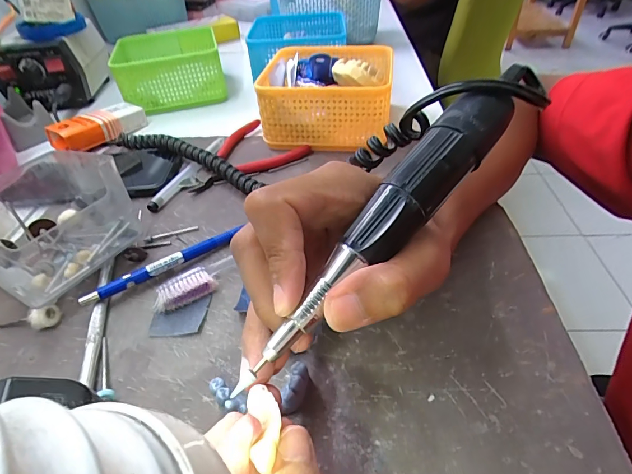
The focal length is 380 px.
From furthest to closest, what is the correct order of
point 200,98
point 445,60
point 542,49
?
point 542,49 → point 445,60 → point 200,98

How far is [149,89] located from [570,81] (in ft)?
1.436

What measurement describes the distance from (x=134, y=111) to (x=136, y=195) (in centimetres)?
15.8

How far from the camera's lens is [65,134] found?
1.284 feet

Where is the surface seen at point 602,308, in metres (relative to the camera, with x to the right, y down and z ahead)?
(0.969, 0.244, 1.295)

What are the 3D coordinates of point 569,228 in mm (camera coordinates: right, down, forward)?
(867, -28, 1307)

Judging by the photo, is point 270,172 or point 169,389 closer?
point 169,389

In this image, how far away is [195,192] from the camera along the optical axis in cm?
34.1

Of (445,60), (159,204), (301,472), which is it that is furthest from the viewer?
(445,60)

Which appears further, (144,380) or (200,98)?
(200,98)

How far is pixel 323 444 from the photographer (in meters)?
0.184

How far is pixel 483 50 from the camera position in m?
1.030

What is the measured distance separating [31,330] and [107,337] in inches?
2.02

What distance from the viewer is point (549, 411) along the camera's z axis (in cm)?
18.8

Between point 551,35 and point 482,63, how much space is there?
1687 millimetres

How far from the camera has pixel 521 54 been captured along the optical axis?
2.307 metres

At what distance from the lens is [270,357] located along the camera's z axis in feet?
0.474

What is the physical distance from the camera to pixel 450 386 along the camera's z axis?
0.658ft

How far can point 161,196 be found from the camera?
33.3 cm

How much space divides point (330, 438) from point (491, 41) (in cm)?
114.2

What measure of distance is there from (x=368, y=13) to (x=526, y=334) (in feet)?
1.774

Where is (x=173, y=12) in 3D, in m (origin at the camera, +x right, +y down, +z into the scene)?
(-0.265, -0.418, 0.711)

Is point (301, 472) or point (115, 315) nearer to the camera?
point (301, 472)
